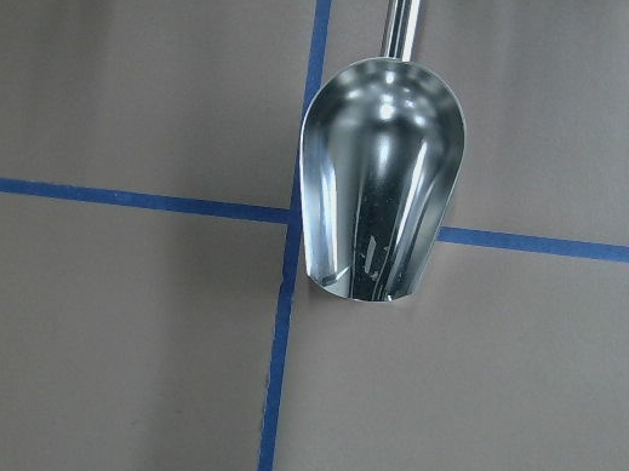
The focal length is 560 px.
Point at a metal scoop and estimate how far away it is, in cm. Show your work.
Position in the image: (382, 139)
Edges: (302, 132), (463, 132)
Span in the image = 463 - 302 = 161 px
True span ≈ 9.5 cm
Depth = focal length × true span / span in the image = 560 × 9.5 / 161 = 33.0 cm
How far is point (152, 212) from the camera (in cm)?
38.5
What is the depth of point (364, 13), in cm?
37.7
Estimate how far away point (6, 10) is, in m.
0.402
